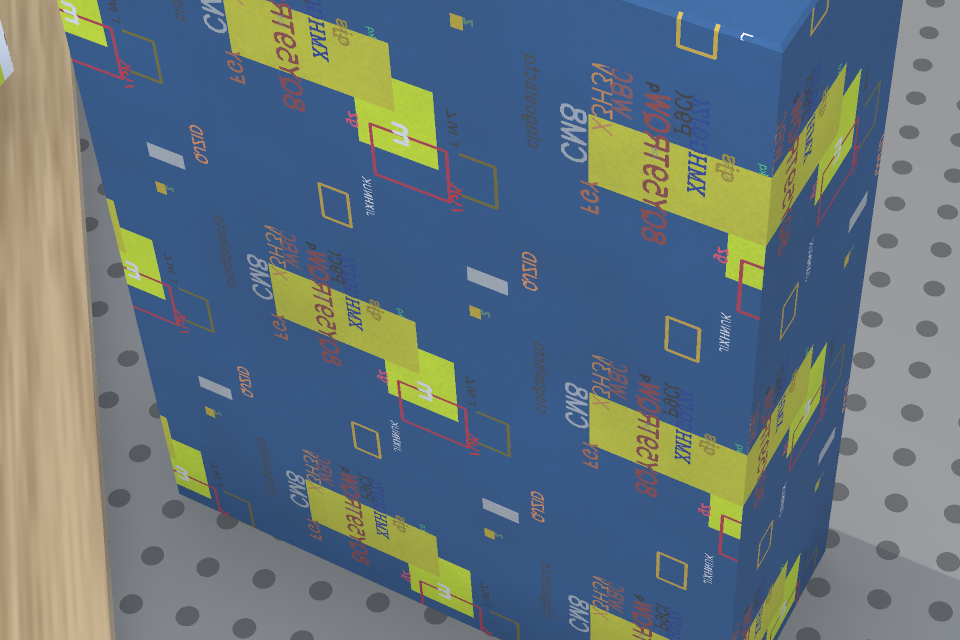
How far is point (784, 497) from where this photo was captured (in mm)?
454

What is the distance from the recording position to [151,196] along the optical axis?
0.45 meters

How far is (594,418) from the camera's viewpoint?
0.42 meters

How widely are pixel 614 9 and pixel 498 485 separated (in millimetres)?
147

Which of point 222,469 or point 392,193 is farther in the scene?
point 222,469

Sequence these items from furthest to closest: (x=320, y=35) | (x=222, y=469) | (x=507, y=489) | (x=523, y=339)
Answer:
(x=222, y=469), (x=507, y=489), (x=523, y=339), (x=320, y=35)

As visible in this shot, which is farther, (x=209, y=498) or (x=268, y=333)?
(x=209, y=498)

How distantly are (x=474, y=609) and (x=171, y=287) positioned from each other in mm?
106

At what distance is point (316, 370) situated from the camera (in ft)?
1.53

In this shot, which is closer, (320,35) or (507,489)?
(320,35)

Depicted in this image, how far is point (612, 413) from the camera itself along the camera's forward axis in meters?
0.42

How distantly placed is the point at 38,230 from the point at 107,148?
15.4cm

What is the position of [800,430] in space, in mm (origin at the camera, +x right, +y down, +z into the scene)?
(66, 23, 444)

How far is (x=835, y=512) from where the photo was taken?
0.53 metres

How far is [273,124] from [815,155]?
10.6cm

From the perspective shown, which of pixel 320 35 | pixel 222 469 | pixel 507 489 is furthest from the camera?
pixel 222 469

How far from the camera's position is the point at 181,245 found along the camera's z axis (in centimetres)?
45.8

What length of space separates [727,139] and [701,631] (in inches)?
5.78

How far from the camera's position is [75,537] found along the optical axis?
1.720ft

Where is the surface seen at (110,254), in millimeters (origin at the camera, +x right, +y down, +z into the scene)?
(-103, -18, 597)

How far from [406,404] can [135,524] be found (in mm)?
111

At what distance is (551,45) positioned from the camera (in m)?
0.36

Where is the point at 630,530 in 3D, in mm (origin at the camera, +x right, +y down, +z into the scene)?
(31, 44, 447)
